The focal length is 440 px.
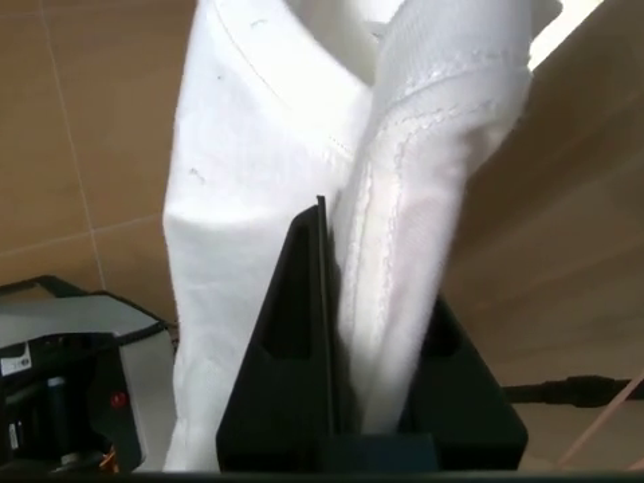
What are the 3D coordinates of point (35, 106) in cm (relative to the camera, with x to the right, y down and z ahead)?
(-83.4, -39.3, 121.8)

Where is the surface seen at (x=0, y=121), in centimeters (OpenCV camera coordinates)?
(-91.2, -34.1, 118.2)

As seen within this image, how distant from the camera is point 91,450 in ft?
2.722

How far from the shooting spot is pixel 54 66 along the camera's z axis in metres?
1.270

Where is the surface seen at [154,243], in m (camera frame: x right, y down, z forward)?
(-0.455, 0.006, 1.161)

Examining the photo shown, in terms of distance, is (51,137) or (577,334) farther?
(51,137)

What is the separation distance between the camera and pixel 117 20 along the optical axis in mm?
1363

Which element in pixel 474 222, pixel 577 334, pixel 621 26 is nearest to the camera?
pixel 621 26

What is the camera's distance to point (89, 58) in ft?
4.269

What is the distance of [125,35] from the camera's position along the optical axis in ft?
4.437

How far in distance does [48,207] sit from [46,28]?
61.2 centimetres

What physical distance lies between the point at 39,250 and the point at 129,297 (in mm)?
265

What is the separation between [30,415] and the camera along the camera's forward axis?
813 mm

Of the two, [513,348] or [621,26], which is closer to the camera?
[621,26]

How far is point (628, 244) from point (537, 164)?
0.686 ft

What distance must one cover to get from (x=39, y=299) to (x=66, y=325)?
0.089 m

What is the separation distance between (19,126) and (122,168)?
0.316m

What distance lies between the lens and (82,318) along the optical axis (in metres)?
0.858

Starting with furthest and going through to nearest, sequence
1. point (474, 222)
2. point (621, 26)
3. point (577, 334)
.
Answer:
point (474, 222) > point (577, 334) > point (621, 26)

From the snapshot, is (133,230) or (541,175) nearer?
(541,175)

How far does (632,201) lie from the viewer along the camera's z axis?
2.117ft

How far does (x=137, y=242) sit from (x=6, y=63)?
0.700 meters

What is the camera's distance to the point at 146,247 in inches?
45.37
